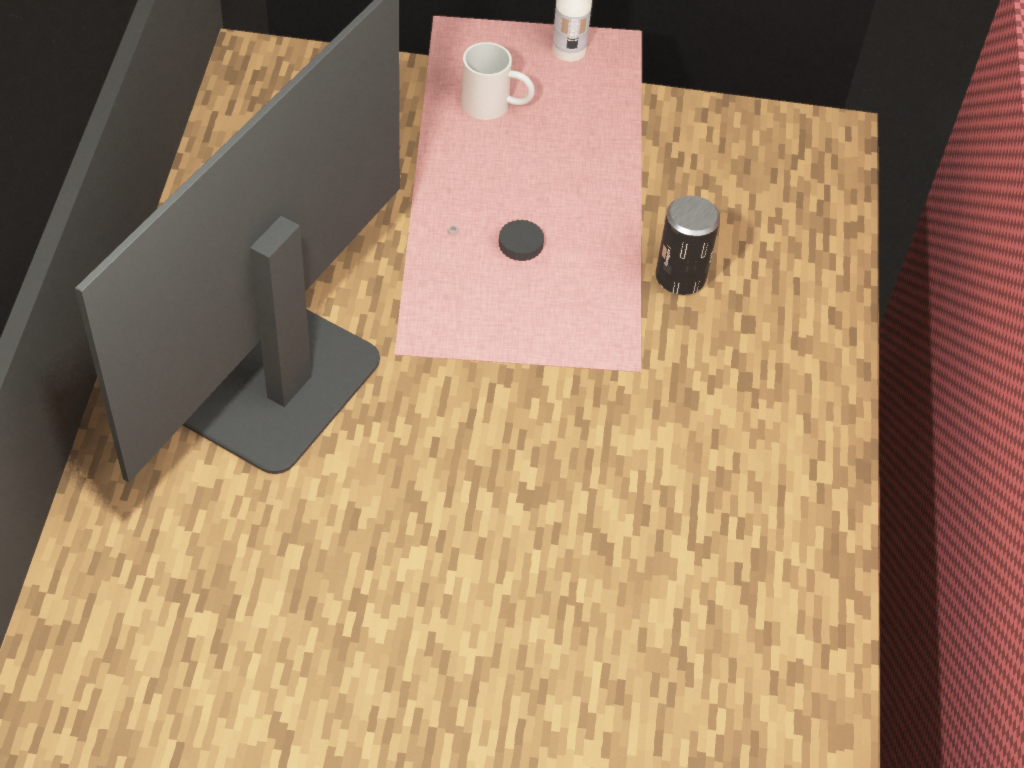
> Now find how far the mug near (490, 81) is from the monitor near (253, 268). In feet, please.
2 ft
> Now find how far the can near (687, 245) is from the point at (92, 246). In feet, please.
2 ft
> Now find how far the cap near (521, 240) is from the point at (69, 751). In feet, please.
3 ft
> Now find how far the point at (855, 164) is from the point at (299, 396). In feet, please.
3 ft
